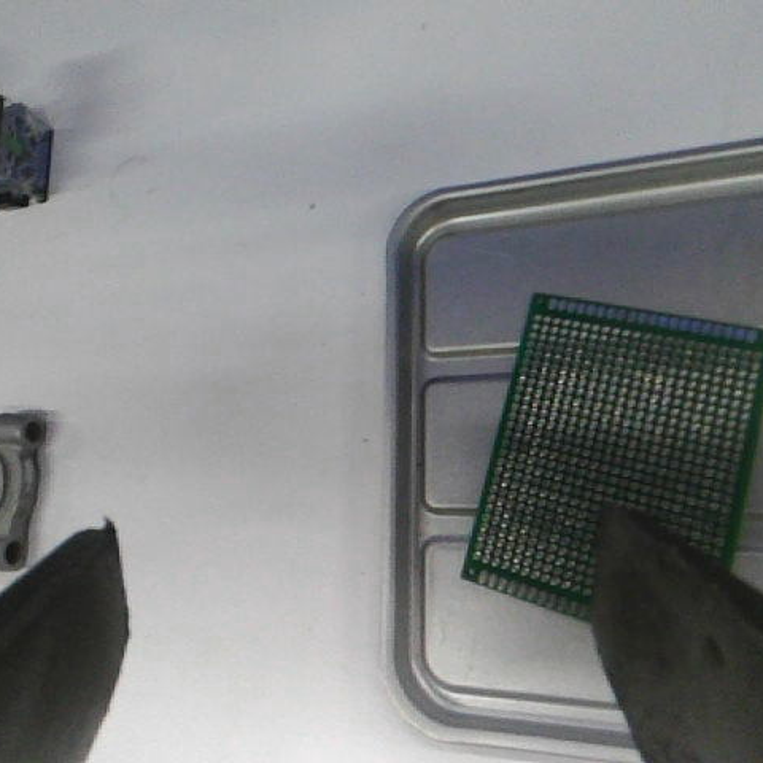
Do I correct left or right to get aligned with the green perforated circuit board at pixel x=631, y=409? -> For the green perforated circuit board, it's right.
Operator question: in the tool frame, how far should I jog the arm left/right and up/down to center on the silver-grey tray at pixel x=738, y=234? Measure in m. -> Shift 0.098m to the right and 0.031m up.
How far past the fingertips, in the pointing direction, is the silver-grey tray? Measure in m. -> I'd say 0.105m.
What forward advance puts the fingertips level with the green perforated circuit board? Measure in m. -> Around 0.087m to go.
